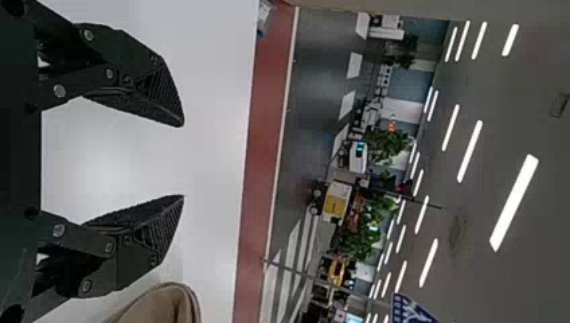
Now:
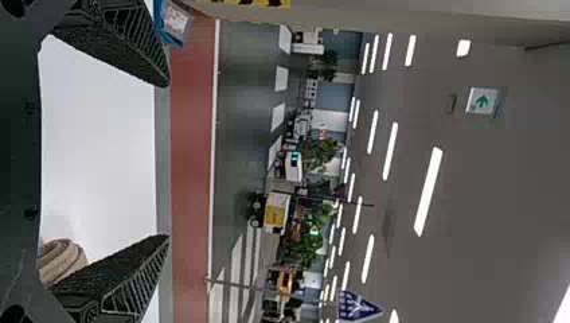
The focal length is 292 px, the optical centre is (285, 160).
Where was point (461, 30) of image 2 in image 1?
out of view
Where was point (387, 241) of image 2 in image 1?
[454, 247]
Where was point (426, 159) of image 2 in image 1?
[515, 166]
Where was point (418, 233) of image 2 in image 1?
[494, 247]
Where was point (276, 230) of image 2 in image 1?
[334, 220]
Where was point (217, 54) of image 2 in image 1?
[293, 43]
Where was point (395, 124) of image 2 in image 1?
[480, 122]
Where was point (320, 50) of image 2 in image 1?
[400, 35]
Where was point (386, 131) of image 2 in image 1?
[467, 128]
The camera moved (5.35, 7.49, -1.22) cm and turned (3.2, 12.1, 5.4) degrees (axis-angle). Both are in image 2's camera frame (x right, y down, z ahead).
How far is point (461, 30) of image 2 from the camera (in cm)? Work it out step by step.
Match in image 1: out of view, so can't triangulate
Estimated depth: about 205.5 cm
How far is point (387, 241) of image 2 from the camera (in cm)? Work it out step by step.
Match in image 1: (454, 247)
Lens distortion: small
Corrected for the turn = (454, 247) rotated by (-3.2, -12.1, -5.4) degrees = (389, 244)
Parallax in y = 244 - 241 = 3 px, too small to triangulate
Estimated depth: about 571.0 cm
